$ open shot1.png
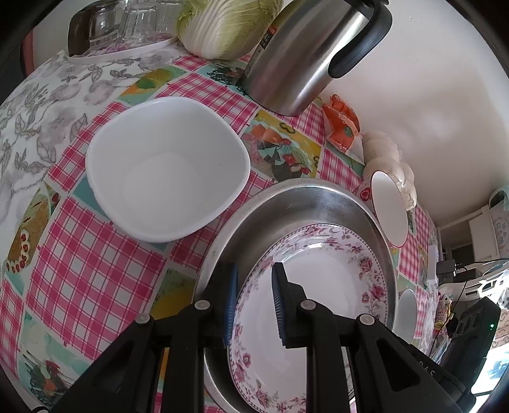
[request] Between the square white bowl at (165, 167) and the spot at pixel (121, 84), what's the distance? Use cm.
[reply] around 16.7 cm
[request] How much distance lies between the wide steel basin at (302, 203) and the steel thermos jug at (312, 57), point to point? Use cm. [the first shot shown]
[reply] around 20.0 cm
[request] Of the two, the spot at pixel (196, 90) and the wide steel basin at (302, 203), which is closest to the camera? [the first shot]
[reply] the wide steel basin at (302, 203)
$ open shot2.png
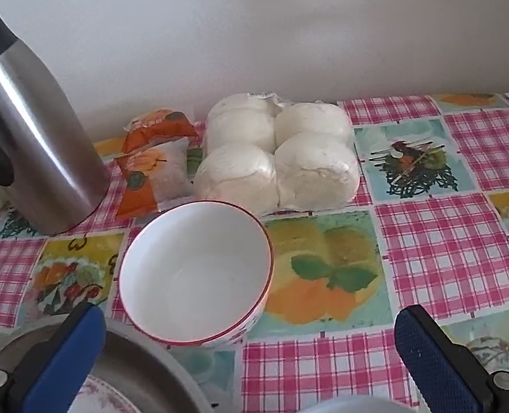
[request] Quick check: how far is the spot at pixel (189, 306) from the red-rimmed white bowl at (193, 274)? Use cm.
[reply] around 2.9 cm
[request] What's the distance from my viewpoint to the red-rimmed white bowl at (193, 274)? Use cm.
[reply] around 29.2 cm
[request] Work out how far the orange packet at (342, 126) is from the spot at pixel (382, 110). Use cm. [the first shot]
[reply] around 22.0 cm
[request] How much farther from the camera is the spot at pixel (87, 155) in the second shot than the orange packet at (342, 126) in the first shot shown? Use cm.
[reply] 9.6 cm
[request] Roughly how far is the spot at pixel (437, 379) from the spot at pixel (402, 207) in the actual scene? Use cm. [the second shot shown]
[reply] around 25.7 cm
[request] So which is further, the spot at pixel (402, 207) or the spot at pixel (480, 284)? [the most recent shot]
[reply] the spot at pixel (402, 207)
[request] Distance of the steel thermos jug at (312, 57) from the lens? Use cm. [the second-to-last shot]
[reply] around 18.1 cm
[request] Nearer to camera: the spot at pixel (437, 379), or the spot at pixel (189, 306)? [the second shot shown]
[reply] the spot at pixel (437, 379)
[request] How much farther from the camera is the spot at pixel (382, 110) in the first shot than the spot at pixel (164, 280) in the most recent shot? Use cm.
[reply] 6.7 cm
